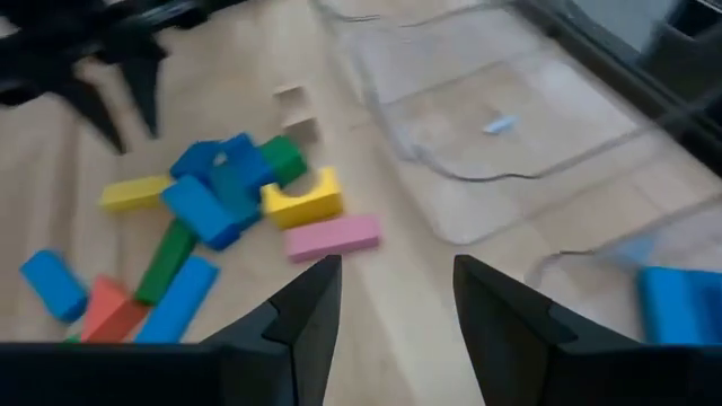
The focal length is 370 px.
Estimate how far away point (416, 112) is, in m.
0.372
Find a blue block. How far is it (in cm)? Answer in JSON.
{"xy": [51, 277], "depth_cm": 30.8}
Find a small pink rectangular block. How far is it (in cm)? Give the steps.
Pixel: (340, 236)
Opposite edges: (286, 246), (379, 228)
Span in the image = sqrt((379 - 286)^2 + (246 - 228)^2) = 95 px
Actual span ≈ 7.6 cm
Distance = focal length * actual span / span in the image = 370 * 7.6 / 95 = 29.6 cm
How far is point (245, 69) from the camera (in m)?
0.445
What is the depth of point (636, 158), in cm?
31.4
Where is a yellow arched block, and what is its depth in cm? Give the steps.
Pixel: (295, 212)
Opposite edges: (264, 212), (340, 188)
Span in the image = sqrt((340 - 264)^2 + (212 - 188)^2) = 80 px
Actual span ≈ 6.4 cm
Distance = focal length * actual span / span in the image = 370 * 6.4 / 80 = 29.6 cm
